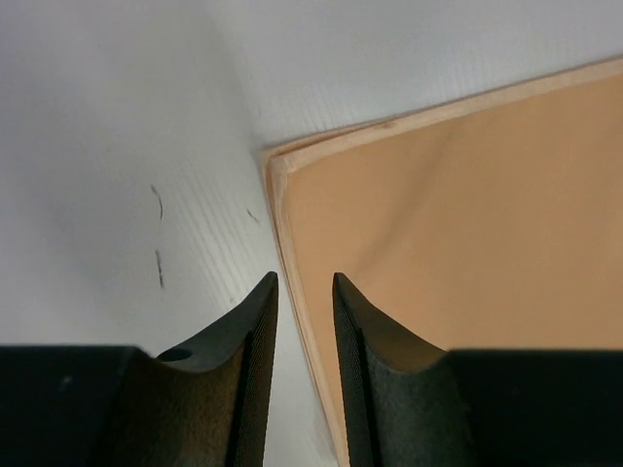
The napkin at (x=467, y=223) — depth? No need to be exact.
I'd estimate 23 cm.
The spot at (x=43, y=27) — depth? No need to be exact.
I'd estimate 18 cm.
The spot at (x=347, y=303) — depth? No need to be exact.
I'd estimate 11 cm.
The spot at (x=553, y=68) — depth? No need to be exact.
I'd estimate 21 cm.
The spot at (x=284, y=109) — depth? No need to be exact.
I'd estimate 20 cm.
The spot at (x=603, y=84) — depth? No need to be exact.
I'd estimate 21 cm.
